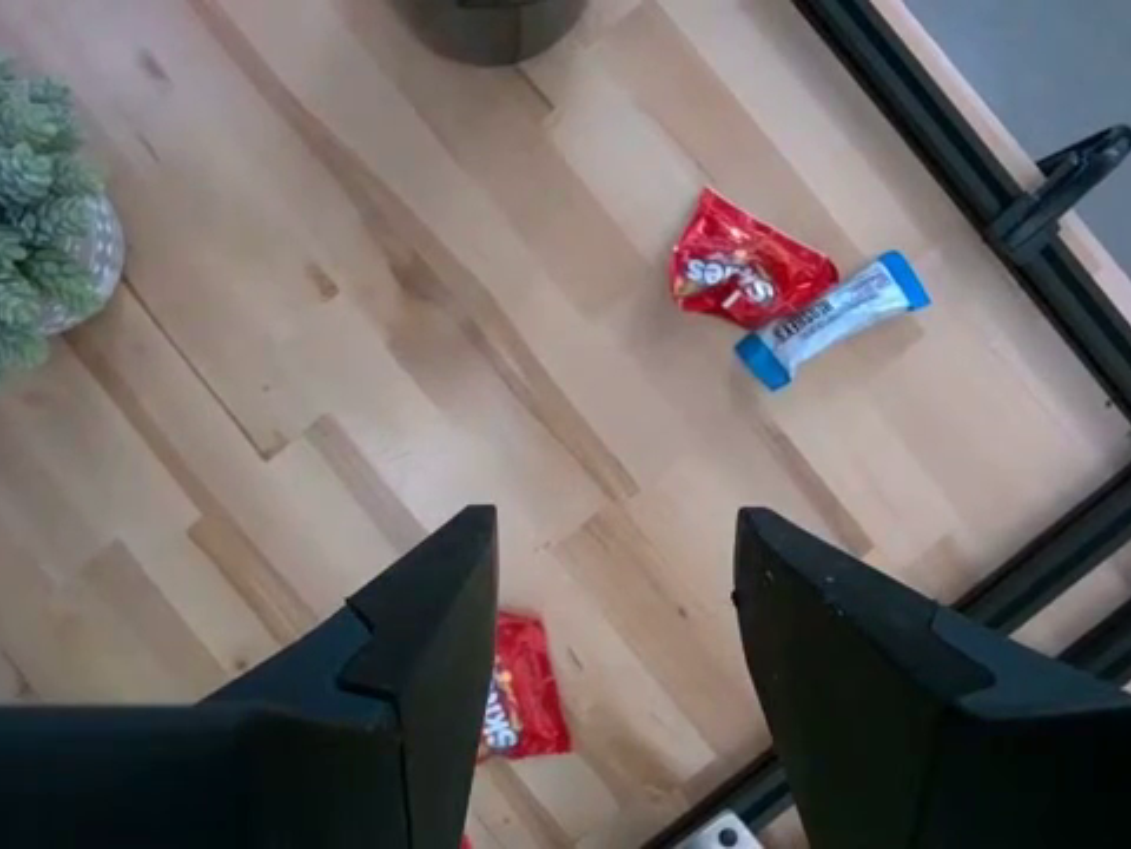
<question>What's the minimum gripper opening that fits around the red candy at pixel 750,274? Spell it out.</question>
<answer>seven centimetres</answer>
